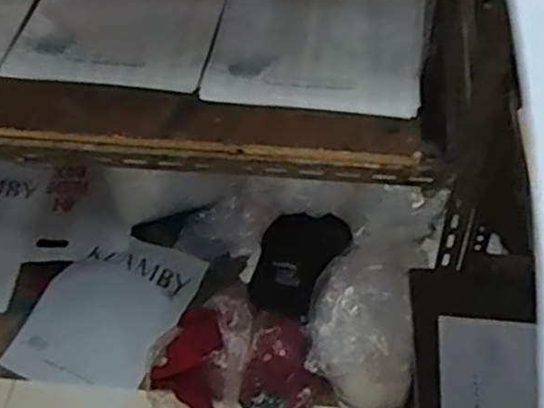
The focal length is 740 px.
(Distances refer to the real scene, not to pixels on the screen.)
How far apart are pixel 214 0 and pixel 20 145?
39.7cm

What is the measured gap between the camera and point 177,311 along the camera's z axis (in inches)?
66.11

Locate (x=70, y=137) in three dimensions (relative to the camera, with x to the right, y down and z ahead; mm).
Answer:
(-292, -96, 1067)

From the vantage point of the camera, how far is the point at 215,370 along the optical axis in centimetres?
153.2

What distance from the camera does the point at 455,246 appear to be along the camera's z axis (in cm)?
112.4

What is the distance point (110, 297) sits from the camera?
67.31 inches

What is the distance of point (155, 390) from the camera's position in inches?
62.06

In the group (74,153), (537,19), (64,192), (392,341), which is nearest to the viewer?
(537,19)

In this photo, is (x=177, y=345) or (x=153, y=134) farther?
(x=177, y=345)

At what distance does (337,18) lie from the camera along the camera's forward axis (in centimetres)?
117.6

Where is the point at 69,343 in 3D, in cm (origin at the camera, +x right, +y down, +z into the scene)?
(-45.4, 31.4, 166.6)

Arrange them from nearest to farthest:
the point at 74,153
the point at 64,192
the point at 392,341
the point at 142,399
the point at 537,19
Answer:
the point at 537,19 < the point at 74,153 < the point at 392,341 < the point at 142,399 < the point at 64,192

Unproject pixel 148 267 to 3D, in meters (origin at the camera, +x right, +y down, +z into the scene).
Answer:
(-0.289, 0.149, 1.734)

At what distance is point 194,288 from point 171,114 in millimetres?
704

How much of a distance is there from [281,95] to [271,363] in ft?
2.10

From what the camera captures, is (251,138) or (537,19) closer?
(537,19)

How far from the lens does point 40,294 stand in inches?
68.39

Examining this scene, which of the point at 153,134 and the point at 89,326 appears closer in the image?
the point at 153,134

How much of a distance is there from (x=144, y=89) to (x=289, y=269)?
62.1cm

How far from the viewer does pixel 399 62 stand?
3.551ft

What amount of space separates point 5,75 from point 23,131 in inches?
5.57

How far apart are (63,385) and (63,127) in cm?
75.1

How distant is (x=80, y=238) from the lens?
1.85 meters
